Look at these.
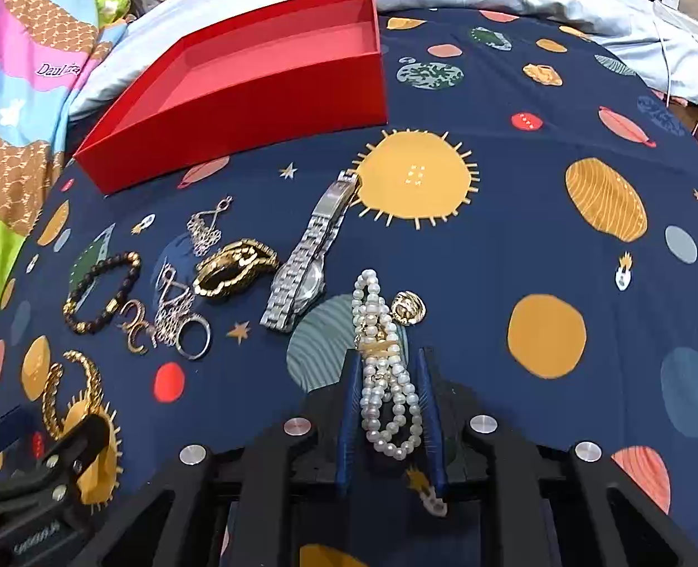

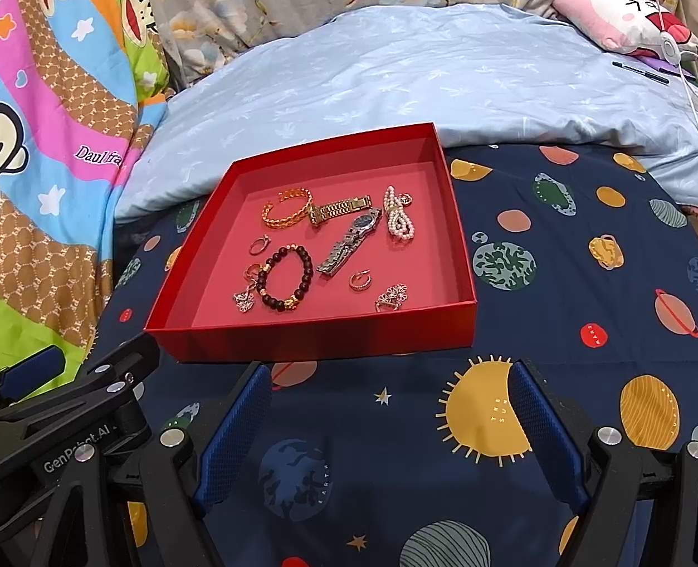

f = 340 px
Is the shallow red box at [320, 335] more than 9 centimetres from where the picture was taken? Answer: Yes
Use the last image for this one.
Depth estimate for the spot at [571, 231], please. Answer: Approx. 25.3 centimetres
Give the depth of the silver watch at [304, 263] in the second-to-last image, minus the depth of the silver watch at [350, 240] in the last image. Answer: -15.0 centimetres
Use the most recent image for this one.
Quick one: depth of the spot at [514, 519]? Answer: Approx. 14.1 centimetres
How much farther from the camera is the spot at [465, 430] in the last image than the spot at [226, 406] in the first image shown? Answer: 5.0 centimetres
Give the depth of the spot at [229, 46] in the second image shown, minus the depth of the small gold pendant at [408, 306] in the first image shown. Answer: 78.8 centimetres
